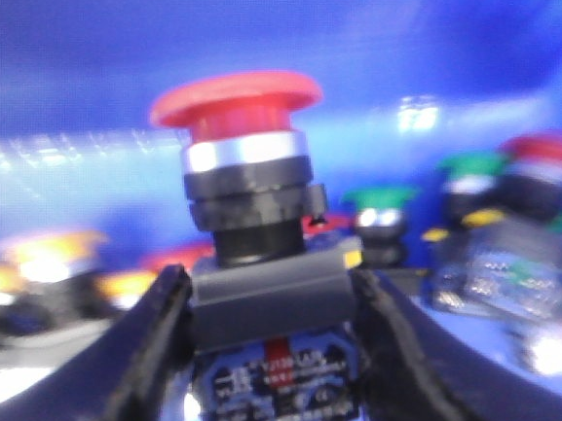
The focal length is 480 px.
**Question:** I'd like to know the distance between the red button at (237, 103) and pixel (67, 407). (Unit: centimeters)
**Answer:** 6.5 centimeters.

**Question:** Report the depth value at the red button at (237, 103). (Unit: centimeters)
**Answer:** 10.3 centimeters.

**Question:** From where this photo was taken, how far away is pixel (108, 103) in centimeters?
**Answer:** 28.8 centimeters.

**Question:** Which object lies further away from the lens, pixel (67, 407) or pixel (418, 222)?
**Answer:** Pixel (418, 222).

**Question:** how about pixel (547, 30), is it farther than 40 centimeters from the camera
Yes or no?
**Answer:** No.

